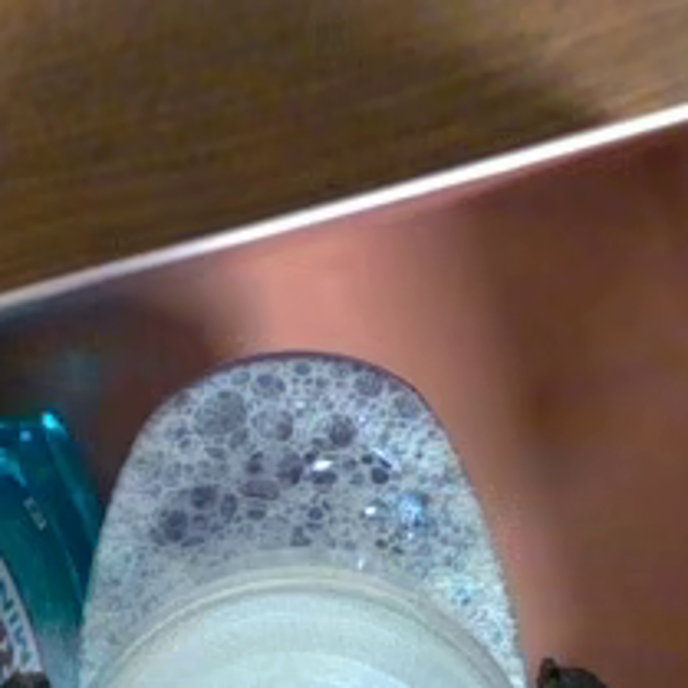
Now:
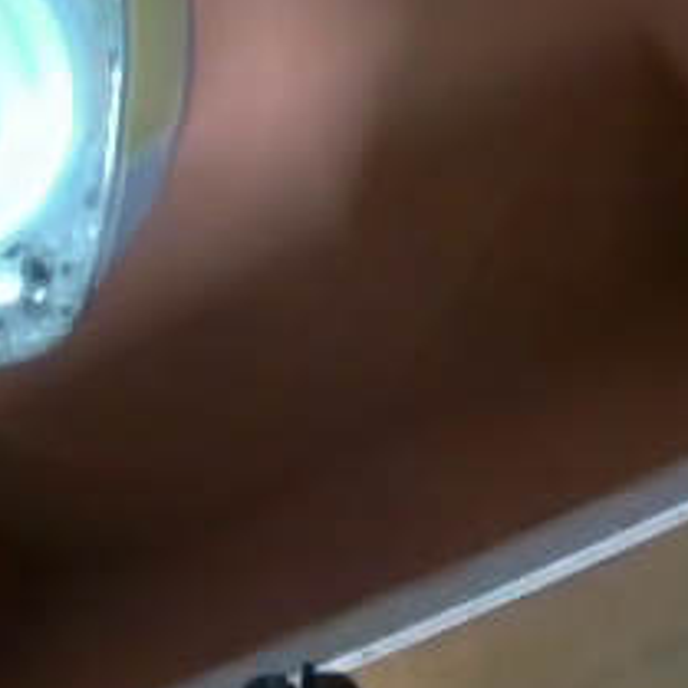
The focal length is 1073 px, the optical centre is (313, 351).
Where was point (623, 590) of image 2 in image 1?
out of view
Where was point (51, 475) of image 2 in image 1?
out of view
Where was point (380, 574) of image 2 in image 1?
out of view
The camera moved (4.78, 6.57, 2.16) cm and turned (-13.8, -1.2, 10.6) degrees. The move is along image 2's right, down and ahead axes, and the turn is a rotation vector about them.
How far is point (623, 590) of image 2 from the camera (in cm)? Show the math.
Match in image 1: out of view, so can't triangulate
Estimated depth ≈ 27.8 cm
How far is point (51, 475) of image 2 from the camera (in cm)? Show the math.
Match in image 1: out of view, so can't triangulate
Estimated depth ≈ 26.1 cm
